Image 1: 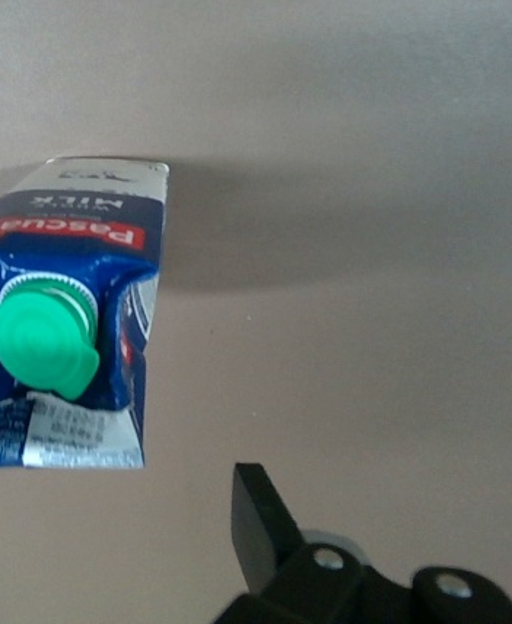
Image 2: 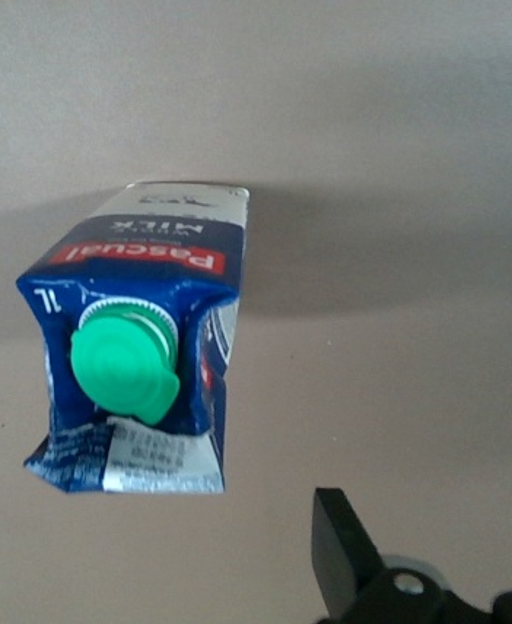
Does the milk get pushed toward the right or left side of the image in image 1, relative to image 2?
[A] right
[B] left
[B]
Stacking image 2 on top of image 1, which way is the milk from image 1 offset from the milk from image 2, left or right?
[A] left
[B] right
[A]
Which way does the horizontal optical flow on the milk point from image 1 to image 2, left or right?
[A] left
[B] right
[B]
